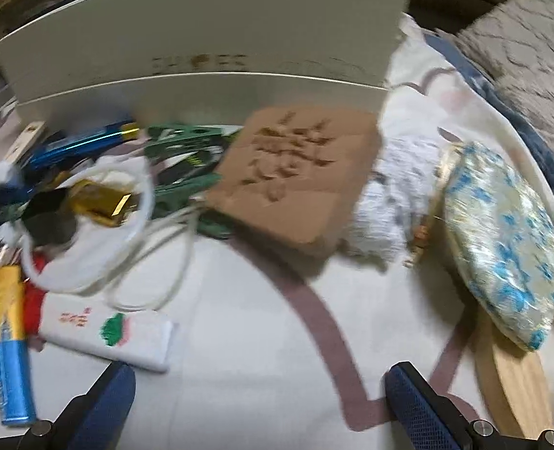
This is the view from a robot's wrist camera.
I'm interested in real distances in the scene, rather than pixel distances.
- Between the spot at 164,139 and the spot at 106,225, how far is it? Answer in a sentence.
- They're about 2.5 inches apart.
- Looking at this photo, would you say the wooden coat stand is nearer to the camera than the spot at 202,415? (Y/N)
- I don't see any wooden coat stand in this image.
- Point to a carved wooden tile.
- 299,178
